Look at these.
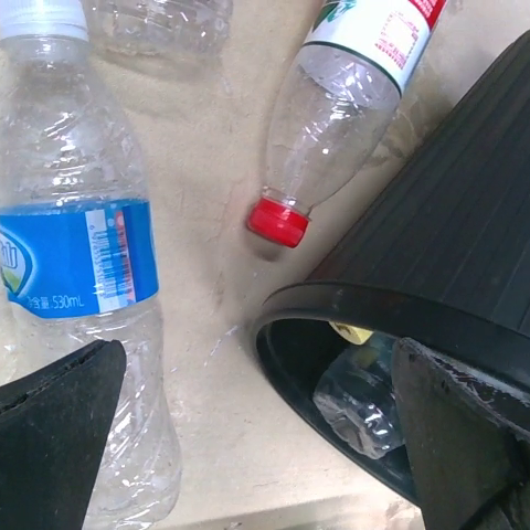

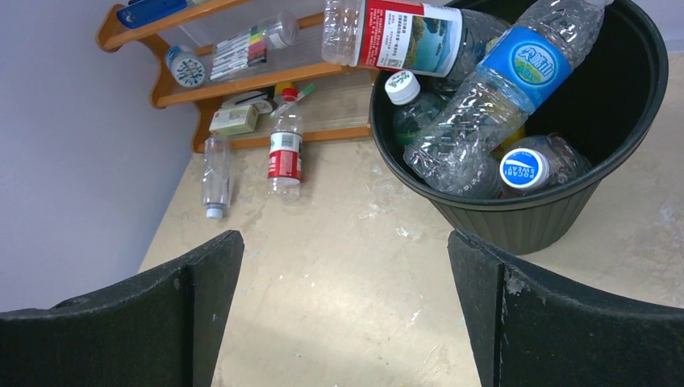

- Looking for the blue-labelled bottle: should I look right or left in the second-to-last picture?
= left
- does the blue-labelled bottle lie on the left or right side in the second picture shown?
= right
